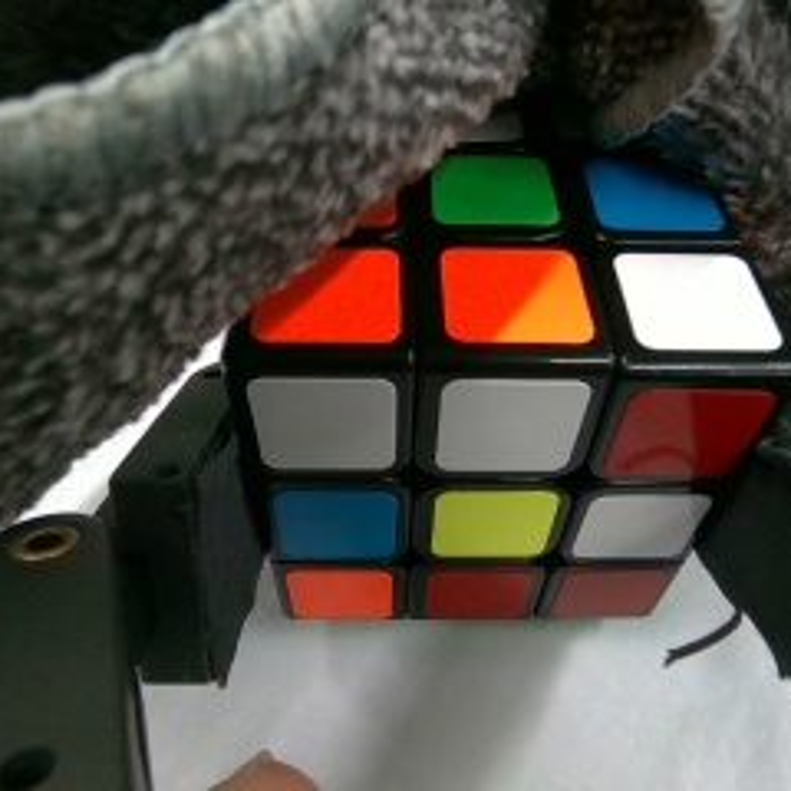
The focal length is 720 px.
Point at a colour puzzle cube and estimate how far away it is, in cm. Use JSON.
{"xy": [515, 377], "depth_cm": 6.5}
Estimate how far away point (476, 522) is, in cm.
8.2
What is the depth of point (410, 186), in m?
0.077
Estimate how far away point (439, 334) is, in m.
0.065
